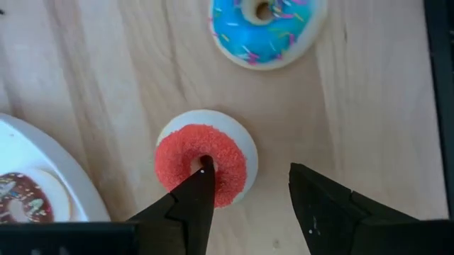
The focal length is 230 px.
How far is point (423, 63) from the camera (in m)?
0.101
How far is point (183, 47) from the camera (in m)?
0.122
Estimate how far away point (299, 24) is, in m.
0.097
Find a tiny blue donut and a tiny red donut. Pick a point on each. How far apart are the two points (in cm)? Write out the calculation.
Tiny blue donut: pixel (262, 43), depth ≈ 9.8 cm
Tiny red donut: pixel (197, 141), depth ≈ 10.7 cm
Difference in the image plane ≈ 5.1 cm
Depth difference = 10.7 - 9.8 = 0.9 cm
Total distance = sqrt(difference in the image plane^2 + depth difference^2) = sqrt(5.1^2 + 0.9^2) = 5.2 cm
